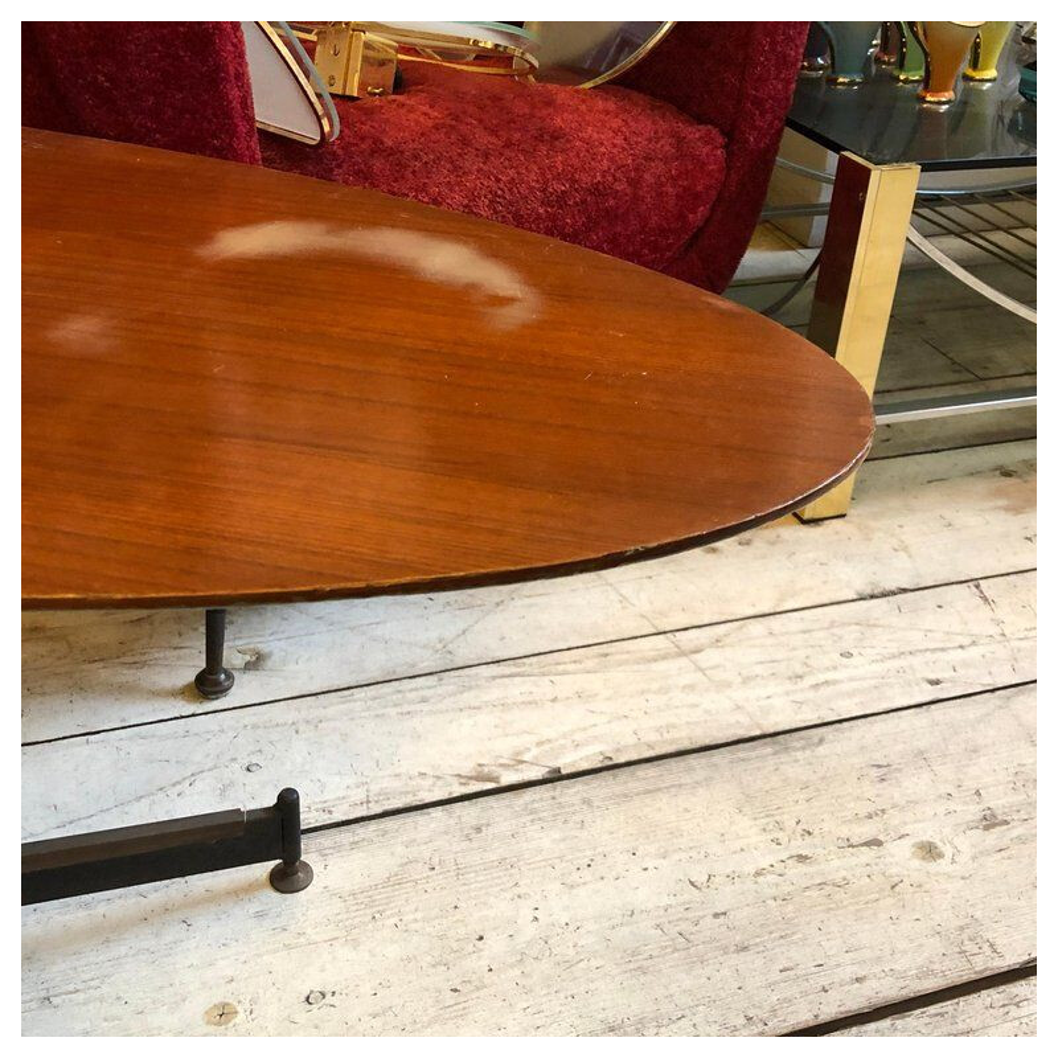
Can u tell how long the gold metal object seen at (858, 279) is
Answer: approx. 0.38 m
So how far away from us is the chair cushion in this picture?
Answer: approx. 1.89 m
